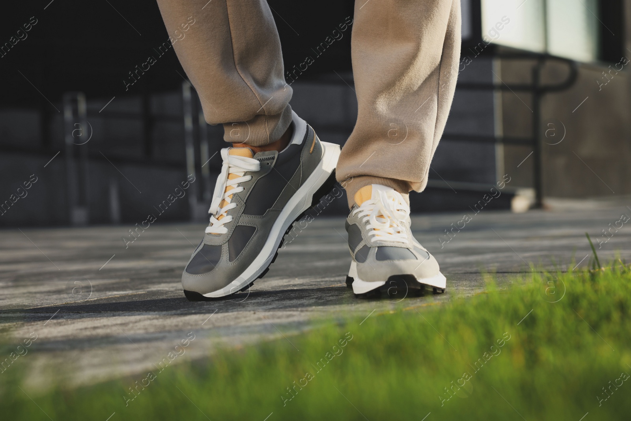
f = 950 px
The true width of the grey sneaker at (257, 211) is 0.4 feet.
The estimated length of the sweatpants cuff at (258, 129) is 0.3 feet.
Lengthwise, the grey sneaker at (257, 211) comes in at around 0.9 feet.
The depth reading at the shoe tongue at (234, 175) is 4.1 feet.
